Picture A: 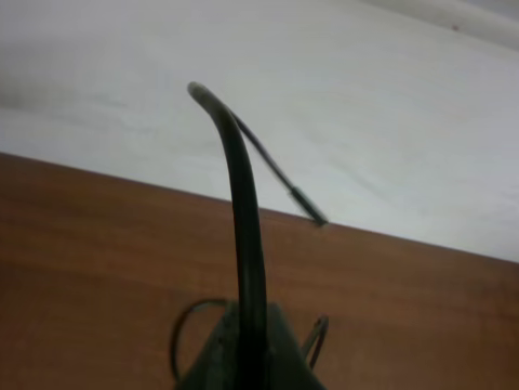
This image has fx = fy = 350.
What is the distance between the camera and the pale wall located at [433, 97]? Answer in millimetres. It's roughly 340 mm from the lens.
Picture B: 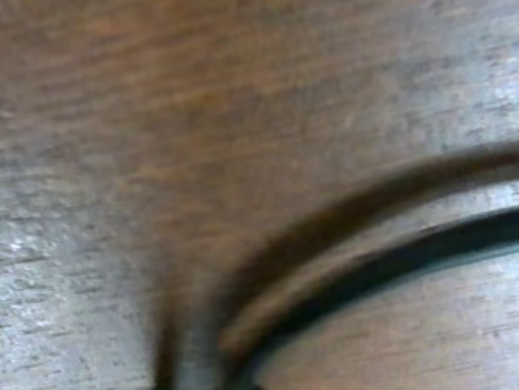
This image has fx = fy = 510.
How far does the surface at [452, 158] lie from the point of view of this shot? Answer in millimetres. 67 mm from the camera.
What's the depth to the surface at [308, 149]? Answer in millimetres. 64 mm, roughly.
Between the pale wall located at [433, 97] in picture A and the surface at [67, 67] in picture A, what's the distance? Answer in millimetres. It comes to 370 mm.
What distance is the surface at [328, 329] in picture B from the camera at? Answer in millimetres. Roughly 86 mm from the viewpoint.
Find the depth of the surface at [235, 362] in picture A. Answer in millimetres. Around 63 mm.
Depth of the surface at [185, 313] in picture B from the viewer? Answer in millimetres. It's 80 mm away.
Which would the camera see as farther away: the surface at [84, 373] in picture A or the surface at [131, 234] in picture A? the surface at [131, 234] in picture A
